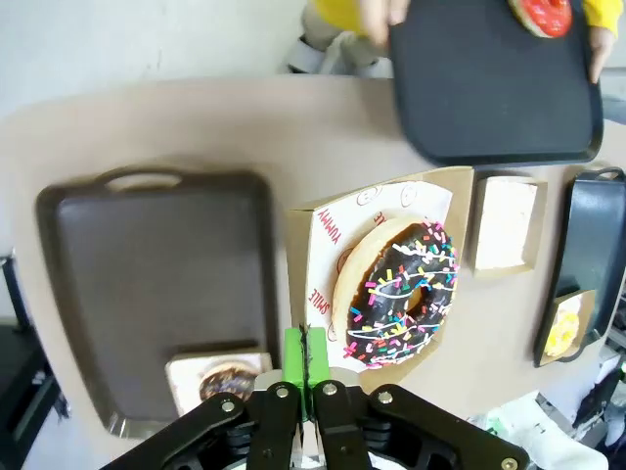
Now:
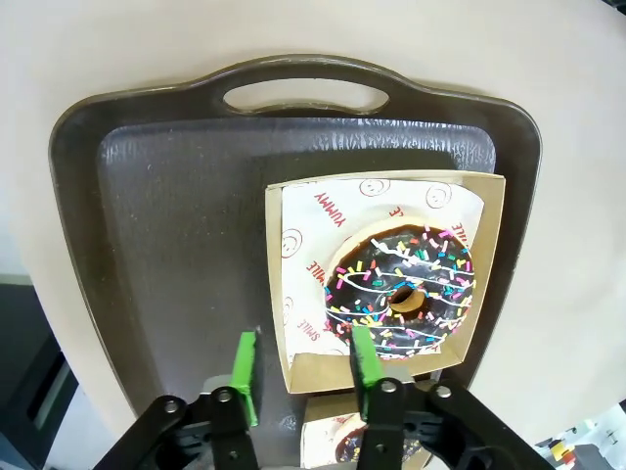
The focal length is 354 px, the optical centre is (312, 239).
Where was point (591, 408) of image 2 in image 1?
[468, 401]
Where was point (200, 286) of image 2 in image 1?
[107, 281]
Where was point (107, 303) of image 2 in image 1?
[61, 290]
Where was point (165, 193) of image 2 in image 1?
[88, 231]
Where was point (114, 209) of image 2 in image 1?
[65, 239]
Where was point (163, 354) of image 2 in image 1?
[92, 326]
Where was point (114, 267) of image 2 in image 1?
[65, 271]
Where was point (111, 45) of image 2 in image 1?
[60, 157]
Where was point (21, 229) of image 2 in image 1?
[16, 251]
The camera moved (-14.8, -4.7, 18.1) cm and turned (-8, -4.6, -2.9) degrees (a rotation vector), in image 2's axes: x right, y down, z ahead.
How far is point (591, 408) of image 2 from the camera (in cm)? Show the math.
Same point in image 1: (468, 401)
Lens distortion: too large to triangulate
Depth by eye ≈ 41.8 cm
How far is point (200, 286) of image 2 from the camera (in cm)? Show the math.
Same point in image 1: (107, 281)
Lens distortion: too large to triangulate
Depth by eye ≈ 22.4 cm
